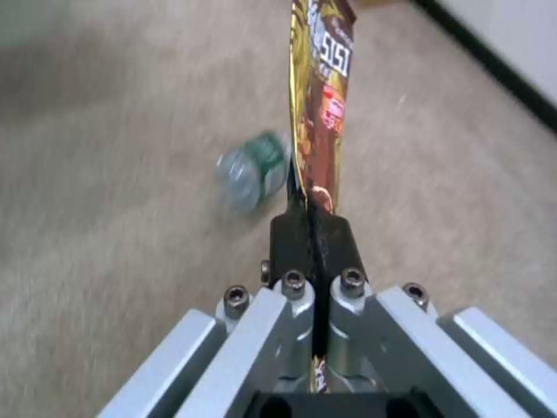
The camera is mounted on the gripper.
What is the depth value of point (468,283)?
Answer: 455 millimetres.
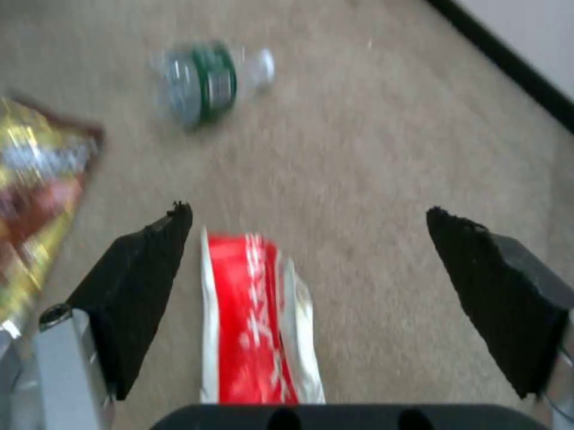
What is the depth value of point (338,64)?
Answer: 558 millimetres.
